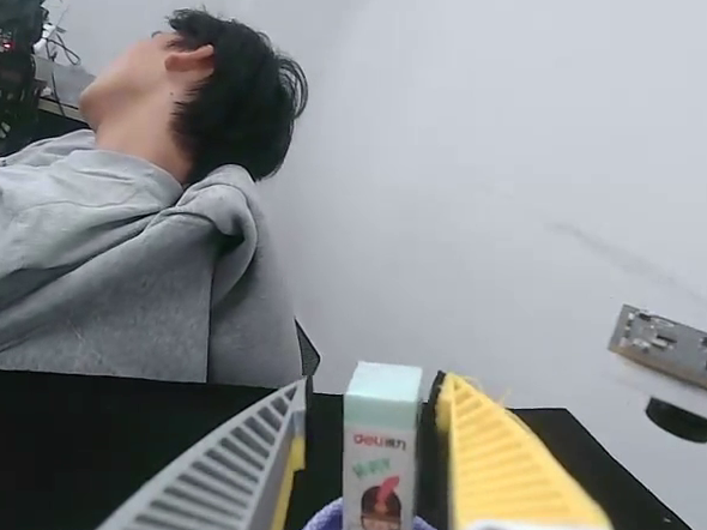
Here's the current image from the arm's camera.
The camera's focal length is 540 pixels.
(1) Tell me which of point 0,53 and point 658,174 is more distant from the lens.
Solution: point 0,53
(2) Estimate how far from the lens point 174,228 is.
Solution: ~510 millimetres
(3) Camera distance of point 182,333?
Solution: ~522 millimetres
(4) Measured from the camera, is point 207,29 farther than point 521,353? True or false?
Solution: false
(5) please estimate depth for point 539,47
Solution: ~863 millimetres
